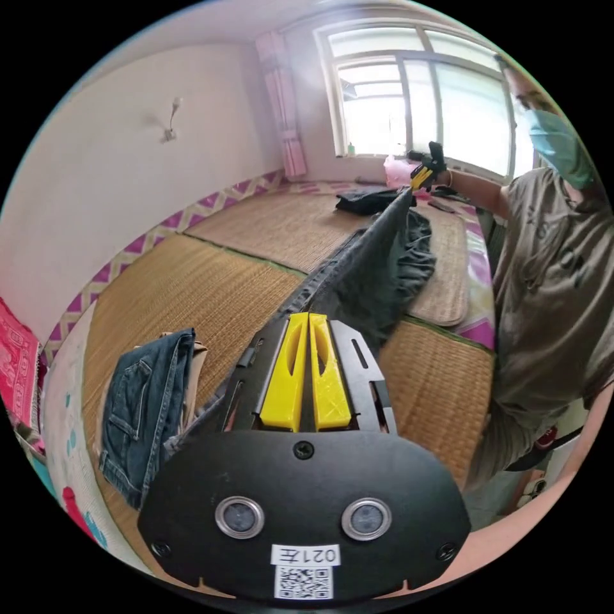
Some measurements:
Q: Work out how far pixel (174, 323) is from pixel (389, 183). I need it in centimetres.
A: I'd say 199.4 centimetres.
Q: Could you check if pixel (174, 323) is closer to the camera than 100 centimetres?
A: Yes
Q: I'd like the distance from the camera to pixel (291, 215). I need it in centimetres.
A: 123.9 centimetres or so.
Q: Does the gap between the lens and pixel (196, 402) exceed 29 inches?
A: No
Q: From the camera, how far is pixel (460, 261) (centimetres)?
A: 65.3 centimetres from the camera.
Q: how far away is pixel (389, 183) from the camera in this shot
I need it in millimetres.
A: Roughly 1373 millimetres from the viewpoint.
